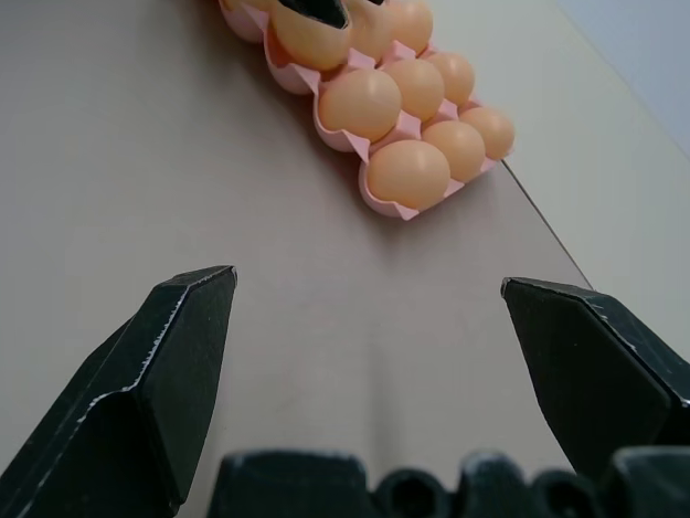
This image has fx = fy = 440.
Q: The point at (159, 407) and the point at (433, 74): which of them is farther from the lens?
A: The point at (433, 74)
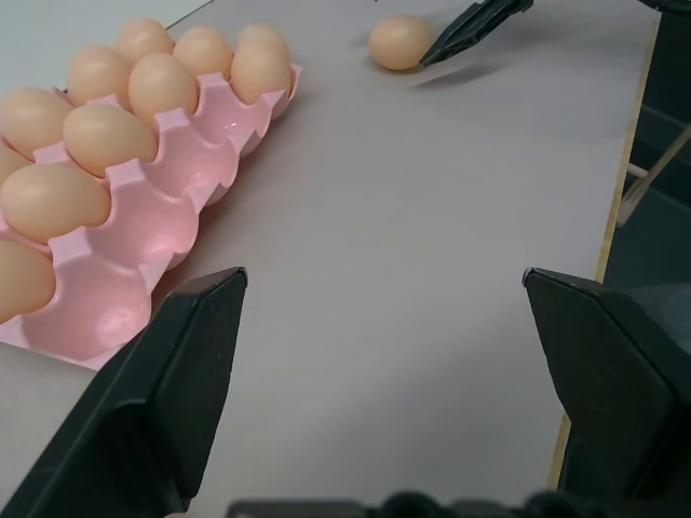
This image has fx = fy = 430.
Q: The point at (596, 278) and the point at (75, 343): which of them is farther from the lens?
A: The point at (596, 278)
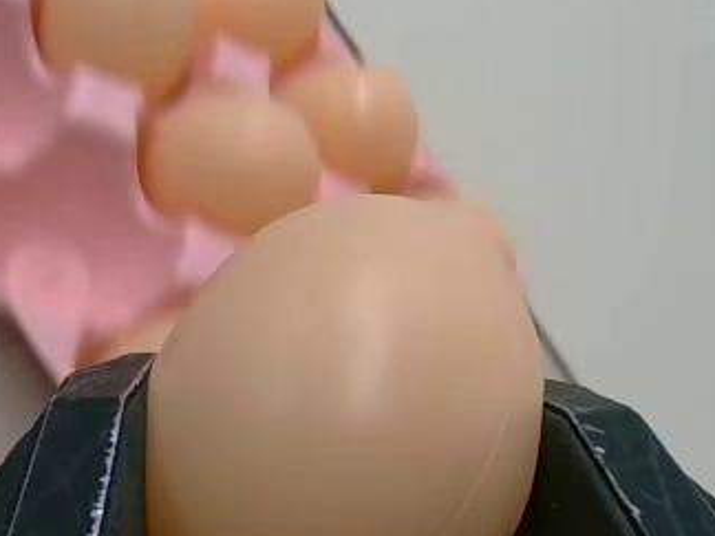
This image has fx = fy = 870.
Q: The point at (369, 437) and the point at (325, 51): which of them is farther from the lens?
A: The point at (325, 51)
